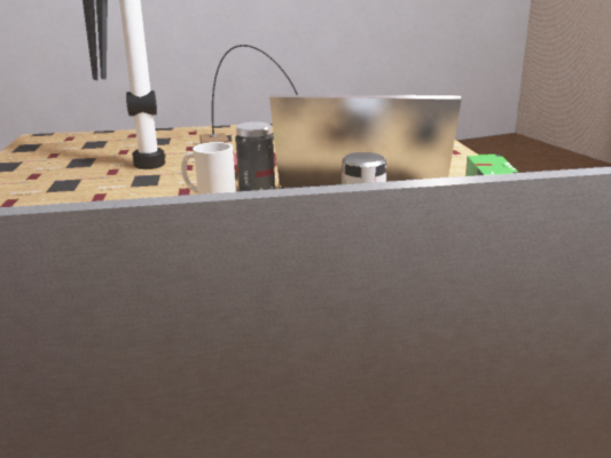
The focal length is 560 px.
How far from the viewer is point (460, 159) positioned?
4.194 ft

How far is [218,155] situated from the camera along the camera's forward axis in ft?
3.18

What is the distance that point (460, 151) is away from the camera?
4.393 ft

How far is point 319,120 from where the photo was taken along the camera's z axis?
994mm

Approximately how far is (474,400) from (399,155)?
0.52 meters

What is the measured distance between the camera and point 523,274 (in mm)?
586

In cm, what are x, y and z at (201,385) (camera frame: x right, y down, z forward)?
(-10.5, 15.8, 57.9)

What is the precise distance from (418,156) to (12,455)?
0.77 m

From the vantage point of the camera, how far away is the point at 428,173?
106.0 cm

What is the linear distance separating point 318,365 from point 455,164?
78.8 centimetres

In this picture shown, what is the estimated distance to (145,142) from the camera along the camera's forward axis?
4.039 ft

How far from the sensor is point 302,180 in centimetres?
109.8

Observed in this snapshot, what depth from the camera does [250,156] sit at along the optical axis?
1025mm

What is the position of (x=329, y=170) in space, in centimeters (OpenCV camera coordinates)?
(4.7, -11.4, 107.3)

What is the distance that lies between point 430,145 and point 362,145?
12.5 centimetres

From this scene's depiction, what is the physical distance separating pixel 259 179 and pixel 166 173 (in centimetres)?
27.7

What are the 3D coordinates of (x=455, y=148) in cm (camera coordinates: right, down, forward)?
(37.5, -20.2, 136.7)

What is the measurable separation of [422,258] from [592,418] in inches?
13.61
